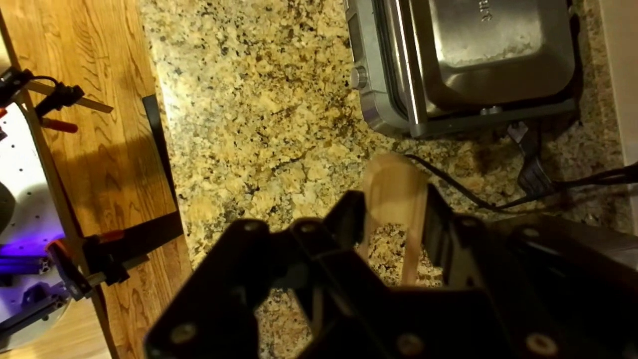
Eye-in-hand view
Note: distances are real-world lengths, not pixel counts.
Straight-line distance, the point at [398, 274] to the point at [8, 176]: 0.656 meters.
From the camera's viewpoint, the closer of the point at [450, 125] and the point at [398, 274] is the point at [450, 125].
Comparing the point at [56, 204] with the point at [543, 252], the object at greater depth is the point at [56, 204].
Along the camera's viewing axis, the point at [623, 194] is 0.509 meters out.
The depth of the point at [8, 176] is 0.594 meters.
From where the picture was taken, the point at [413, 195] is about 0.152 meters away.
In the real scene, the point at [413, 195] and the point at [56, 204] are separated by 0.656 meters, point to point.
